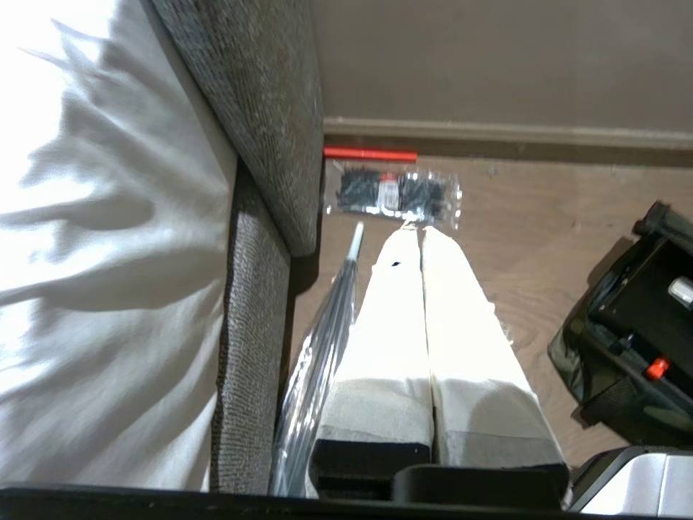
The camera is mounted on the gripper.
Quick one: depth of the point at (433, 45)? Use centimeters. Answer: 61.7 centimeters
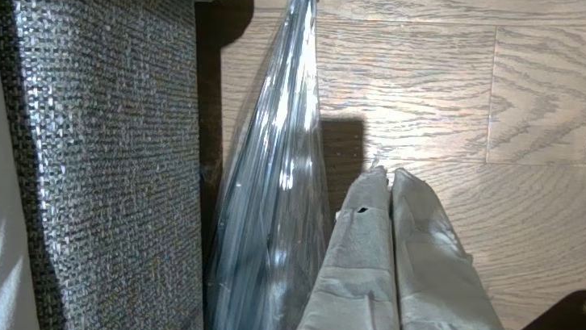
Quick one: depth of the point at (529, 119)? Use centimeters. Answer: 50.9 centimeters
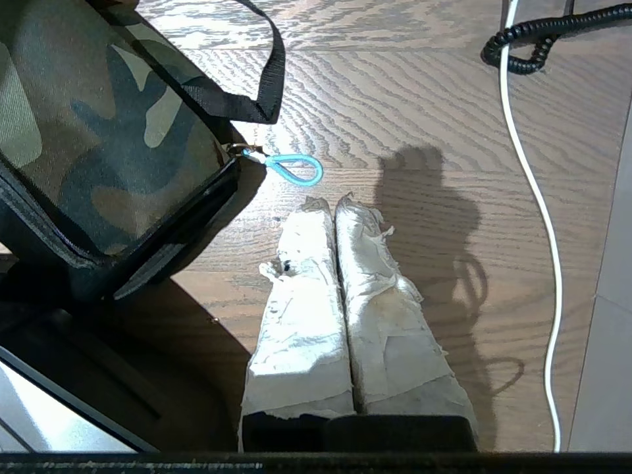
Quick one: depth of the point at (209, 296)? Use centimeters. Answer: 54.2 centimeters
